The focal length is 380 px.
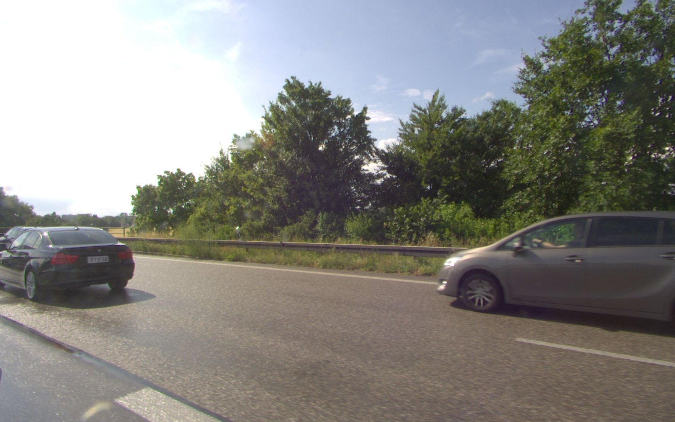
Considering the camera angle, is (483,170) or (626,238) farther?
(483,170)

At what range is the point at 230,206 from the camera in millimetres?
24445

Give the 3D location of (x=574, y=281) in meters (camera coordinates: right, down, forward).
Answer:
(3.41, 0.98, 5.45)

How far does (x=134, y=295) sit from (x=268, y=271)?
4.54 meters

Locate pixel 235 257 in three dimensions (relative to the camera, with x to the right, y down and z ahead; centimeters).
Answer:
(-434, 189, 1611)

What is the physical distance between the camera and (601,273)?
208 inches

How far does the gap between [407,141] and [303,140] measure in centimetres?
540

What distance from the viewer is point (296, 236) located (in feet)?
57.5

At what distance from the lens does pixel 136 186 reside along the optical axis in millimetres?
35989

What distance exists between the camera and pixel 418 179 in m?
17.1

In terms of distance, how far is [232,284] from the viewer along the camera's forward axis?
30.8ft

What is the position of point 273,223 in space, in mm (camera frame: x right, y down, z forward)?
(-3503, 637, 20577)

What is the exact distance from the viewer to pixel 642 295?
5.02 m

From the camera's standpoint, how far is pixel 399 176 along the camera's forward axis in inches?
754

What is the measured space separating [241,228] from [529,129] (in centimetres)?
1429

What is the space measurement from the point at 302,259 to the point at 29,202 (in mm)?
78940

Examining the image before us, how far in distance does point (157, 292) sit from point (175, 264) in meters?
6.30

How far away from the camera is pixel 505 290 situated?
19.7 feet

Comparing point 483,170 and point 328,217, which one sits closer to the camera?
point 328,217

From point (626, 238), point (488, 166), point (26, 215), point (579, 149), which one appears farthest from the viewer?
point (26, 215)

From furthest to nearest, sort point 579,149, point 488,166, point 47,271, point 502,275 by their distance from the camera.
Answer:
point 488,166 → point 579,149 → point 47,271 → point 502,275

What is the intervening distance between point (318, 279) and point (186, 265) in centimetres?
634

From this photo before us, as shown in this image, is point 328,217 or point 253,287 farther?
point 328,217
